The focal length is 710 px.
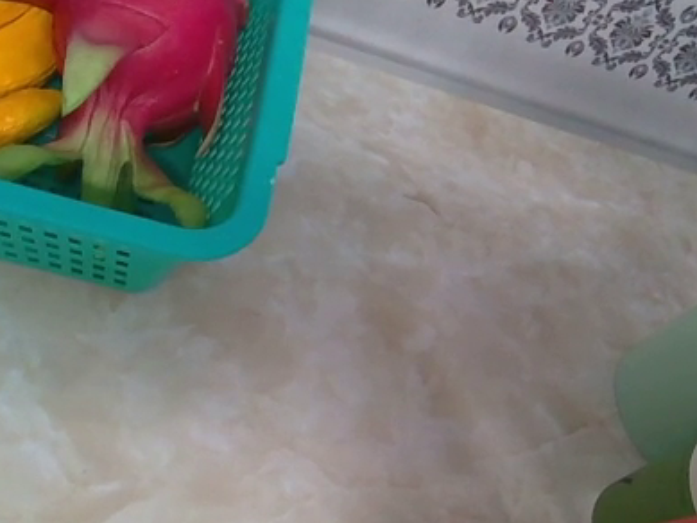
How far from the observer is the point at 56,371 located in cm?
33.2

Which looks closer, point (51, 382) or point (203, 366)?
point (51, 382)

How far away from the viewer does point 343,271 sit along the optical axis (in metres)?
0.43

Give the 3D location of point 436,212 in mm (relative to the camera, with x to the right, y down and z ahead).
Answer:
(59, -32, 481)

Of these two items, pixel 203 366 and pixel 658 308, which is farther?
pixel 658 308

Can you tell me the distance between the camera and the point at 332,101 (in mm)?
502

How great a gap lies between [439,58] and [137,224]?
37.5 cm

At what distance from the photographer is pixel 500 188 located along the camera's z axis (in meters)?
0.52

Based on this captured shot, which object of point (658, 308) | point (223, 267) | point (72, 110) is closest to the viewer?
point (72, 110)

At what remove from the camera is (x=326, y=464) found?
1.173 ft

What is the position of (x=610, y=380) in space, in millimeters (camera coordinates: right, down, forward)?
(168, 77, 458)

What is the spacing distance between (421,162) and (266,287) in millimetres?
164

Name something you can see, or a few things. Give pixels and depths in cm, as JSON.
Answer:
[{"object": "teal basket", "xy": [221, 239], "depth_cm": 28.0}]

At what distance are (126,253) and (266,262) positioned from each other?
111mm

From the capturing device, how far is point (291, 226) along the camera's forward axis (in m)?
0.43

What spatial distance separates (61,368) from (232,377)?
0.09 m

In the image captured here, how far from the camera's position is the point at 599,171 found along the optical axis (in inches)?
22.42

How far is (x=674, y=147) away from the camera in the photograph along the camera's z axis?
0.65m
